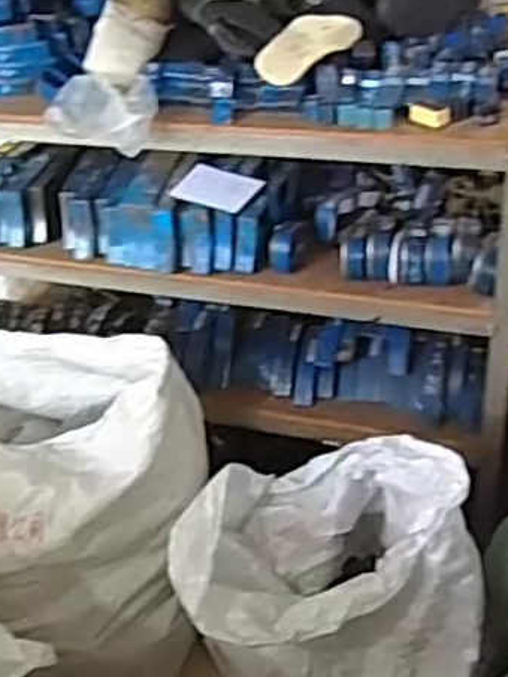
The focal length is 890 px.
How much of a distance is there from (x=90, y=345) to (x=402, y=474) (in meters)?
0.633

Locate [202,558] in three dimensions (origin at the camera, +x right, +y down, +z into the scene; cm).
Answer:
(-8.4, 35.0, 146.8)

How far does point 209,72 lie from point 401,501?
750 mm

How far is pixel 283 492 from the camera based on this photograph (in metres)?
1.606

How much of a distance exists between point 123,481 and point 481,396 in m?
0.618

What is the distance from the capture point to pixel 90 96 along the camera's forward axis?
1371 millimetres

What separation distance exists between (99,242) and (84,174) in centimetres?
14.2

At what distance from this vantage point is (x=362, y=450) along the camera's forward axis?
1456mm

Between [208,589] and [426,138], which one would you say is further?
[208,589]

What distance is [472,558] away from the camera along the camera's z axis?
1.331 meters

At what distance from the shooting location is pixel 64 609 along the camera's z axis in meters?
1.633

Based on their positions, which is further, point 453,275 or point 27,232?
point 27,232

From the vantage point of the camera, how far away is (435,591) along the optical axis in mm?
1353

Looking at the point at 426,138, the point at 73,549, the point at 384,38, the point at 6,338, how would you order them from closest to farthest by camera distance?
1. the point at 426,138
2. the point at 384,38
3. the point at 73,549
4. the point at 6,338

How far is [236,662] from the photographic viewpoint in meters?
1.651

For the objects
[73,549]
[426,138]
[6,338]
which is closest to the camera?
[426,138]

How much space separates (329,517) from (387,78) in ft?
2.415

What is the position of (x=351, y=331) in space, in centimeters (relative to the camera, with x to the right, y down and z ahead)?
(18.3, -1.6, 169.0)

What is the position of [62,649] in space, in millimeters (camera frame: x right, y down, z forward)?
(-344, 552, 1638)

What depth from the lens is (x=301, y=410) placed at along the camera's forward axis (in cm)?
170.3

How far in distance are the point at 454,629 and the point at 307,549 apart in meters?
0.278

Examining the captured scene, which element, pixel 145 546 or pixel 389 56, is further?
pixel 145 546

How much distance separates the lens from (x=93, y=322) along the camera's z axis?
1832 mm
